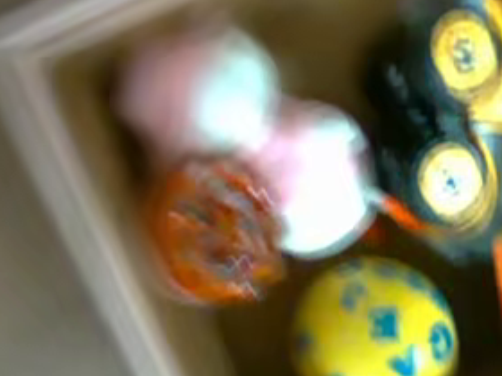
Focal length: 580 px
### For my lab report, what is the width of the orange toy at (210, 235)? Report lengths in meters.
roughly 0.046 meters

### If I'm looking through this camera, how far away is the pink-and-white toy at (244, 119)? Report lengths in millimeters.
Estimated at 211 millimeters.

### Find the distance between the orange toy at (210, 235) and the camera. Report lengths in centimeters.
Its depth is about 20.6 centimeters.

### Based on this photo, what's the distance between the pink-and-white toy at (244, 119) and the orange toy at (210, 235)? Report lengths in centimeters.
About 4.4 centimeters apart.

